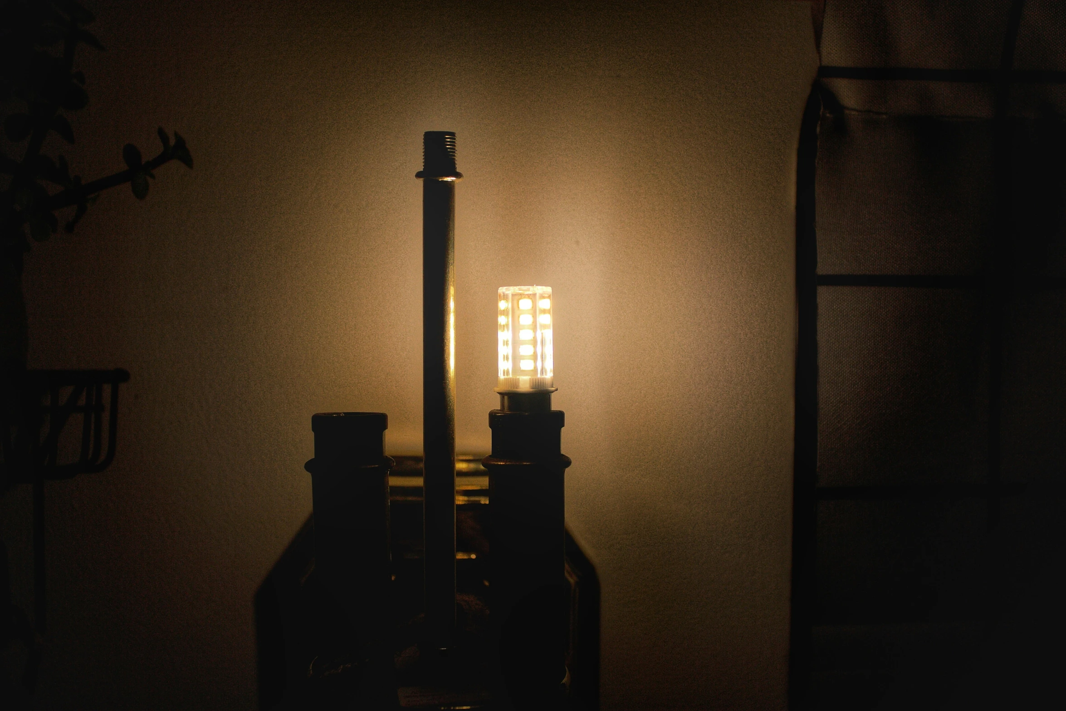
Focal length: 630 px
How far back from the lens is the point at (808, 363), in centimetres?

29.1 centimetres

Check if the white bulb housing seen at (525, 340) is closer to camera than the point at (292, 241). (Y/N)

Y

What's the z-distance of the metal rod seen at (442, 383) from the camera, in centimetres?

21.8 centimetres

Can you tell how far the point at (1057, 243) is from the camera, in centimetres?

28.9 centimetres

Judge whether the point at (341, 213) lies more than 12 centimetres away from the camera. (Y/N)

Y

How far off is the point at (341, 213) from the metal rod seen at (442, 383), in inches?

4.5 inches

